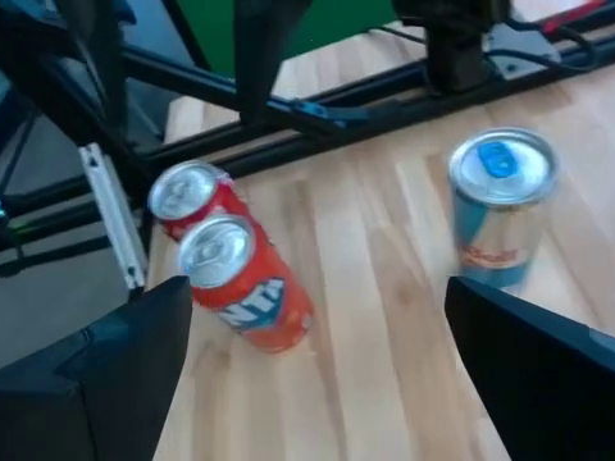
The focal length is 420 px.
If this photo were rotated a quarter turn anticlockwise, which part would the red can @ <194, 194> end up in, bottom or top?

Bottom

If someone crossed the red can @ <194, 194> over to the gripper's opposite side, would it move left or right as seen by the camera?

Right

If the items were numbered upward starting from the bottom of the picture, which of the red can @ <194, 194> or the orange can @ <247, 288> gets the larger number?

The red can

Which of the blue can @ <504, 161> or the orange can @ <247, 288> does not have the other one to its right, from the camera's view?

The blue can

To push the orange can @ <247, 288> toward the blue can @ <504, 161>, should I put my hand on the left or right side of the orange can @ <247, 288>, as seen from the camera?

Left

